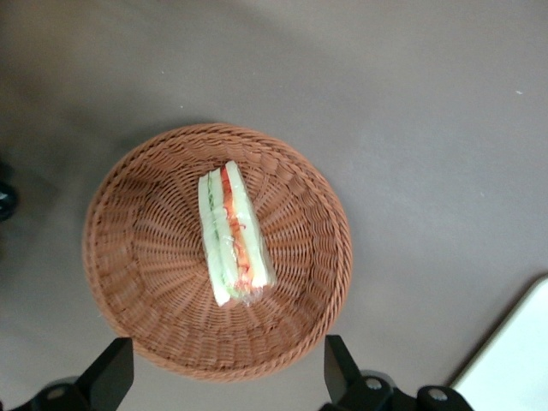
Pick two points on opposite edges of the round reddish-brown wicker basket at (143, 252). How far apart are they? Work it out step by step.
Physical size ≈ 29.0 cm
Edge pixels: (123, 157), (313, 347)
Size in the image = sqrt((313 - 123)^2 + (347 - 157)^2) = 269 px
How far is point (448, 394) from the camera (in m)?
0.097
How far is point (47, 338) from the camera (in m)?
0.440
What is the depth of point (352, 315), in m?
0.429
